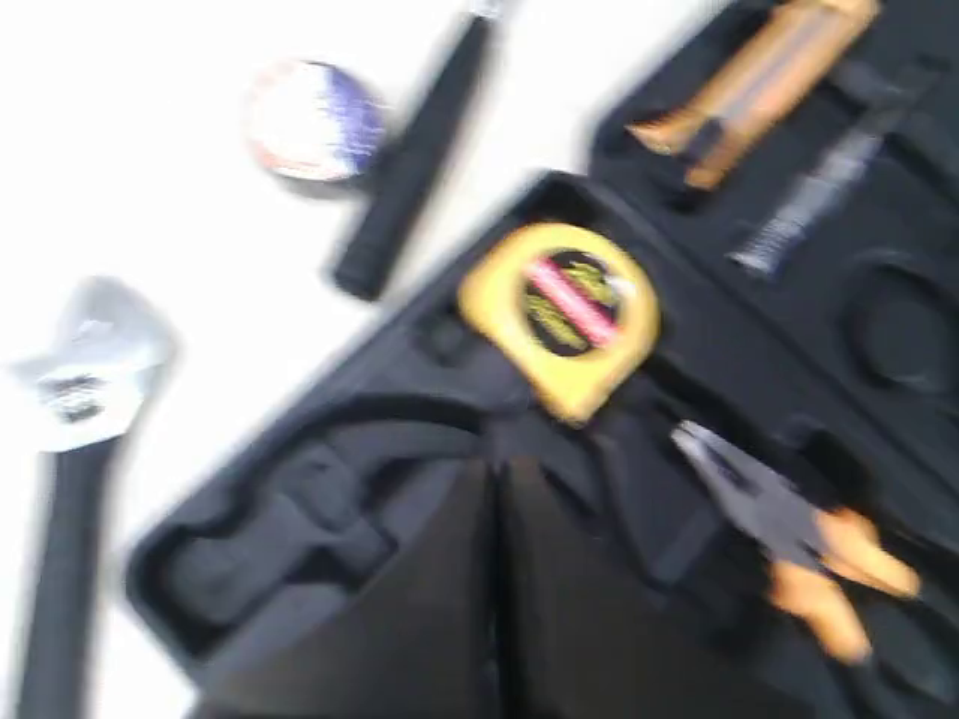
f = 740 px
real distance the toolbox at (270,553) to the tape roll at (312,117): 17.5cm
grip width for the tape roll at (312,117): 5.6cm
